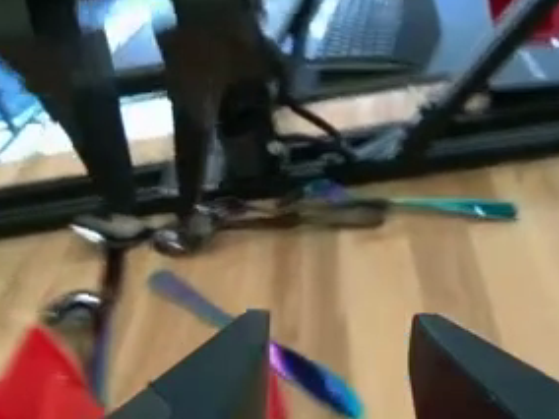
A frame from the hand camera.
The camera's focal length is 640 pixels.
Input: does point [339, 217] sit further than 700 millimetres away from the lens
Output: no
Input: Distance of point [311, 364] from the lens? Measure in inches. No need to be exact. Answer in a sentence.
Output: The range from the camera to point [311, 364] is 16 inches.
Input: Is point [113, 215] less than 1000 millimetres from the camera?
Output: yes
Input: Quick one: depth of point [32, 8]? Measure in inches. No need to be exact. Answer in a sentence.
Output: The distance between the lens and point [32, 8] is 8 inches.
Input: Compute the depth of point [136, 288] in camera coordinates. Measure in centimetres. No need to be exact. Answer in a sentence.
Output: From the viewpoint of this photo, point [136, 288] is 52 centimetres away.
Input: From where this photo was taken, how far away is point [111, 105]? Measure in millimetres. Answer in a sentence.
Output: The distance from the camera to point [111, 105] is 230 millimetres.
